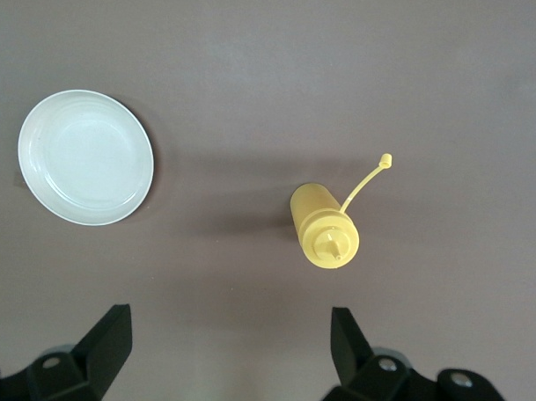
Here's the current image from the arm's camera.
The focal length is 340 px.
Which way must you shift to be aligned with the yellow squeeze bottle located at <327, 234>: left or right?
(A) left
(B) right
(B)
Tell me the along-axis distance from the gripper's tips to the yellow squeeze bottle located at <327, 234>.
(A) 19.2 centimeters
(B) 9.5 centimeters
(A)
